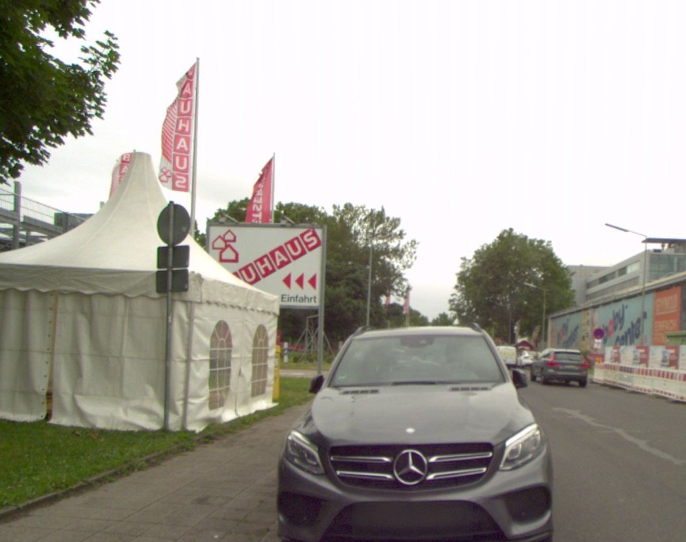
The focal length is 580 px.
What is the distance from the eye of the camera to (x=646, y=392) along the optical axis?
66.2ft

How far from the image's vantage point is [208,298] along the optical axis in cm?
919

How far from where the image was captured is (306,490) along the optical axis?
3.63m

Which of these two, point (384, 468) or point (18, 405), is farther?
point (18, 405)

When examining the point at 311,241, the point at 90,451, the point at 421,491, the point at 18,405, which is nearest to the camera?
the point at 421,491

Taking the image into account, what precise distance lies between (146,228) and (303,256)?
10.5 m

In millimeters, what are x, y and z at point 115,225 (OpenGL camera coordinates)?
(-3625, 664, -10345)

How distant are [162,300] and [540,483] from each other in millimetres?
6555

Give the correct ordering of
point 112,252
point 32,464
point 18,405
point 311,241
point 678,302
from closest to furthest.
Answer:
point 32,464
point 18,405
point 112,252
point 311,241
point 678,302

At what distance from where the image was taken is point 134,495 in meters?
5.99

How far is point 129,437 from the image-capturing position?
835cm

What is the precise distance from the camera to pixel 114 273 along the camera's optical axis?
9.15 meters

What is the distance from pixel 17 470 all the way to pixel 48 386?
260 cm

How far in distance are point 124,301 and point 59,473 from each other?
293 cm

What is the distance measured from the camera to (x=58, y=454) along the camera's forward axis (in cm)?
721

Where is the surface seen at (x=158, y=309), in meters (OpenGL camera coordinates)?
(-2.57, -0.60, -8.78)

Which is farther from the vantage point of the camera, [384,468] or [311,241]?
[311,241]

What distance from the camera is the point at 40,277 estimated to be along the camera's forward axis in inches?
360

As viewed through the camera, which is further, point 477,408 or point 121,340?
point 121,340

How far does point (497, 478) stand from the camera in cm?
336

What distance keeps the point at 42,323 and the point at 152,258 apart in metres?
1.81

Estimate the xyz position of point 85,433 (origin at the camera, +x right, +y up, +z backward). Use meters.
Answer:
(-3.52, -2.31, -8.41)

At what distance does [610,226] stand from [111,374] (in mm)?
29735
